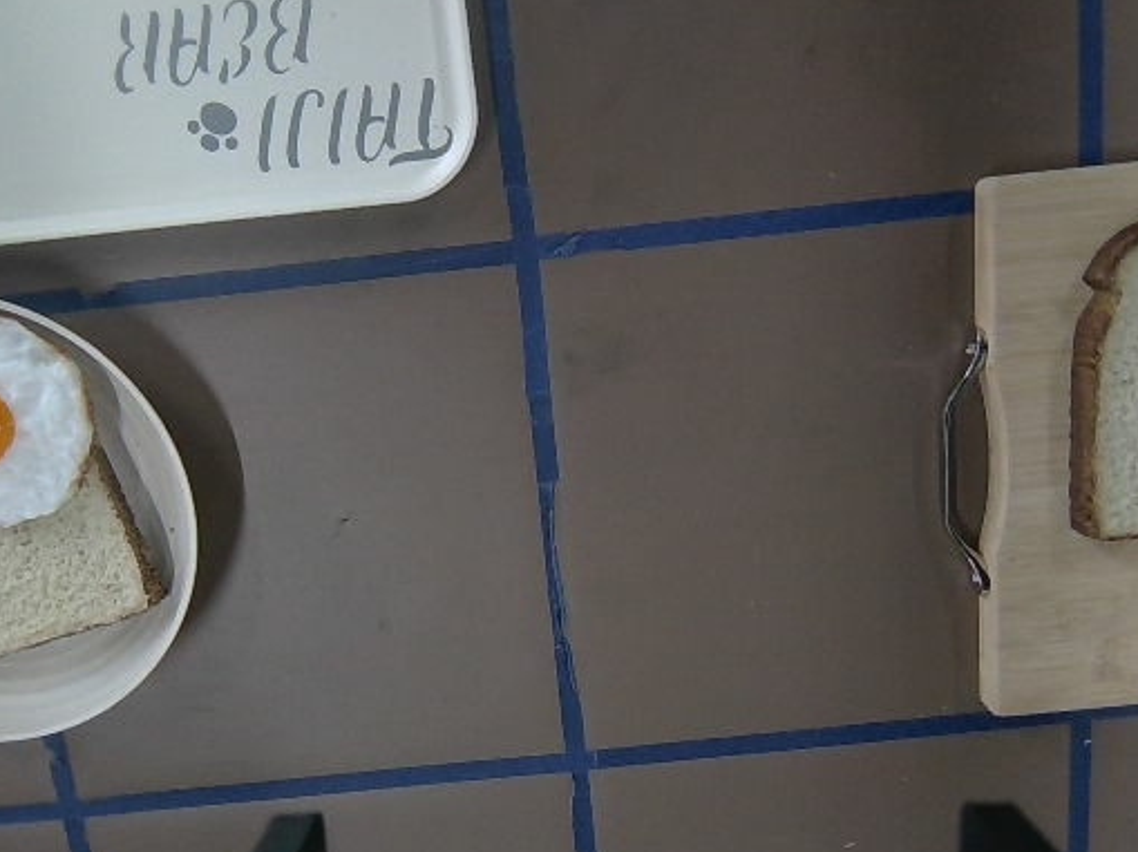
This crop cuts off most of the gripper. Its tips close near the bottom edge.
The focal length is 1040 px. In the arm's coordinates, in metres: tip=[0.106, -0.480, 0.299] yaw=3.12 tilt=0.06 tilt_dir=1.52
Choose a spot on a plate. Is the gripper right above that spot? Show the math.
Plate: pixel (54, 685)
Spot straight below the gripper: (588, 471)
Gap right in the picture ≈ -0.245 m
Gap up in the picture ≈ -0.094 m
Picture right, in the arm's axes = (cos(yaw), sin(yaw)) = (cos(3.12), sin(3.12)) = (-1.000, 0.022)
Picture up, in the arm's axes = (-sin(yaw), cos(yaw)) = (-0.022, -1.000)
Move = gap right × picture right + gap up × picture up = -0.245 × (-1.000, 0.022) + (-0.094) × (-0.022, -1.000) = (0.247, 0.089) m
New position = tip + move = (0.106, -0.480) + (0.247, 0.089) = (0.353, -0.391) m
Distance to move = √(0.247² + 0.089²) = 0.263 m
Lined up (within 0.02 m)? 0.263 ≥ 0.02, so no
